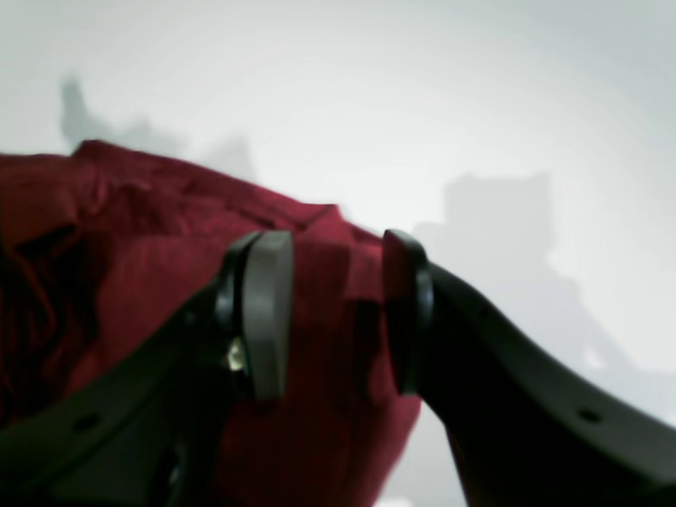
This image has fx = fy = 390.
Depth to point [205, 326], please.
about 75 mm
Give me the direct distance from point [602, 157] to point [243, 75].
about 185 mm
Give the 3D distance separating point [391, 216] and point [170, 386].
about 138 mm
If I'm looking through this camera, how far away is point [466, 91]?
about 184 mm
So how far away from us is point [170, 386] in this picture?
about 63 mm
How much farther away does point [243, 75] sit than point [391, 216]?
about 34 mm
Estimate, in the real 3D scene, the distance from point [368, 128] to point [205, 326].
about 148 mm
